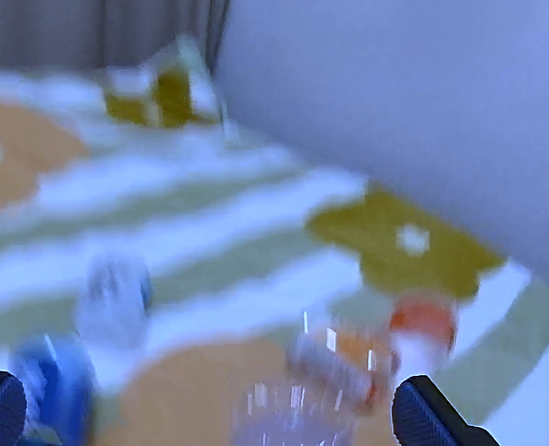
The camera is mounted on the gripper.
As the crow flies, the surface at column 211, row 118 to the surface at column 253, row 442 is 766 mm.
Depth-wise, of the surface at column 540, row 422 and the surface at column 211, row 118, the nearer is the surface at column 540, row 422.
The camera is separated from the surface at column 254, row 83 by 1101 mm.
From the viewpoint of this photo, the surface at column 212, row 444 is 310 mm away.
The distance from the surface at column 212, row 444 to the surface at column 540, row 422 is 322 mm.
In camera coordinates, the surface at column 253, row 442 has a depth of 206 mm.
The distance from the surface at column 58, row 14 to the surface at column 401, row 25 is 745 mm.
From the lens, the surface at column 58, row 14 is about 901 mm away.
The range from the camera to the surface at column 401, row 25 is 810 mm.
